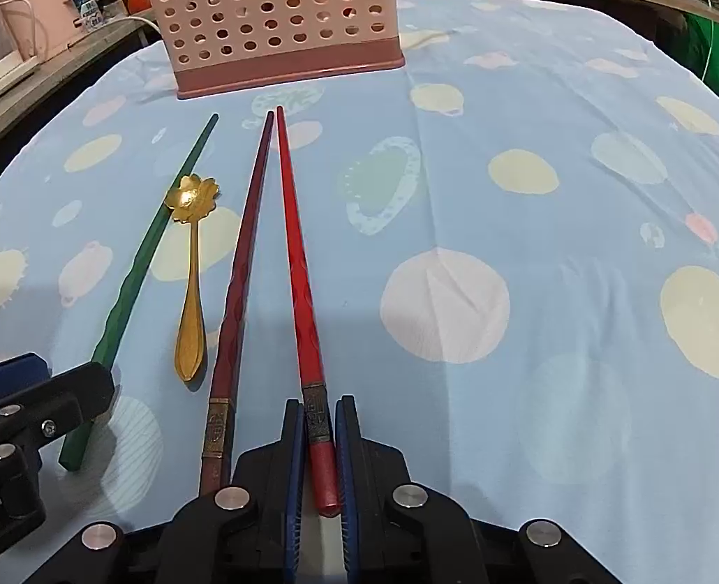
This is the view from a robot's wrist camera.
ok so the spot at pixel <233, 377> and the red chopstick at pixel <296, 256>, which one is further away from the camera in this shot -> red chopstick at pixel <296, 256>
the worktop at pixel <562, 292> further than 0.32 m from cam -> no
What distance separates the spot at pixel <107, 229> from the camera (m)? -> 0.207
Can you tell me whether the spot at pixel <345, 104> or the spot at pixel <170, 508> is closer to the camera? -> spot at pixel <170, 508>
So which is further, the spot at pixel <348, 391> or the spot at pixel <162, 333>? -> spot at pixel <162, 333>
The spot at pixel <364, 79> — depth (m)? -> 0.278
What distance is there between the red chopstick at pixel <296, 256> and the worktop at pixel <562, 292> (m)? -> 0.102
